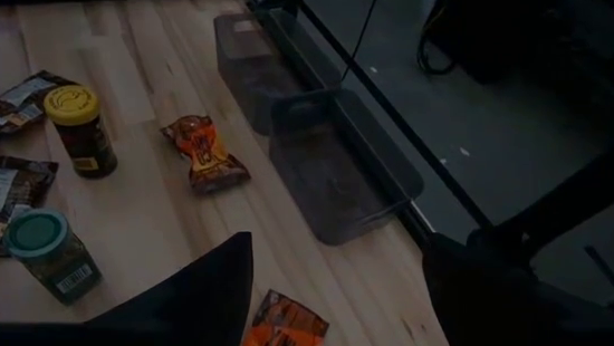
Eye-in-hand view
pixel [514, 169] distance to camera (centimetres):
194.2
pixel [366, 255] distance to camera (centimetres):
46.5
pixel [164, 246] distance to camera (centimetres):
41.2
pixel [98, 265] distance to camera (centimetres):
38.4
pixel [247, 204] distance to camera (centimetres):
47.0
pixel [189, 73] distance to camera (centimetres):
59.5
